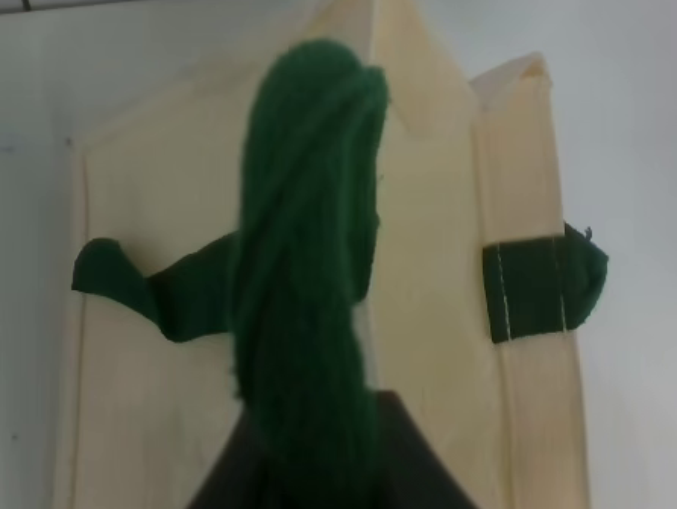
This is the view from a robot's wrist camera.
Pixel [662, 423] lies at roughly 50.6 cm from the camera.
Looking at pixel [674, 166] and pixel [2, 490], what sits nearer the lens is pixel [2, 490].
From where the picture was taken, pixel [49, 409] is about 46.4 cm away.
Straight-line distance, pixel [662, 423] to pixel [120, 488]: 28.3 cm.
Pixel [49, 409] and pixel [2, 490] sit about 4.3 cm from each other.
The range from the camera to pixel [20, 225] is 48.2 cm.
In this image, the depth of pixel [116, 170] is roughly 48.9 cm.
